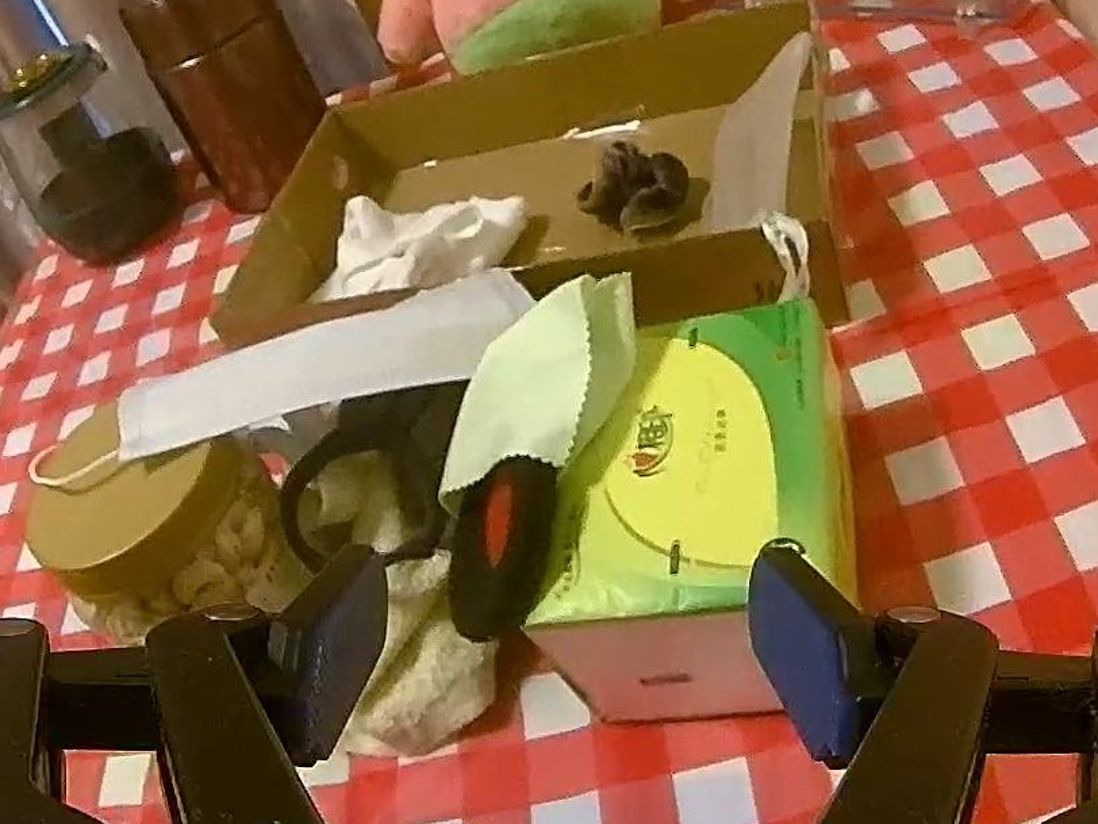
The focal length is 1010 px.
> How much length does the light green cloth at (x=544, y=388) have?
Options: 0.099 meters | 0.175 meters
0.099 meters
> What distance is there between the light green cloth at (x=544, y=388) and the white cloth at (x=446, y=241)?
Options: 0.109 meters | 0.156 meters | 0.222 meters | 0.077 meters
0.222 meters
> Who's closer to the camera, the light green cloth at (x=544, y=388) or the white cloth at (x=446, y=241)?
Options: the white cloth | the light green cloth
the light green cloth
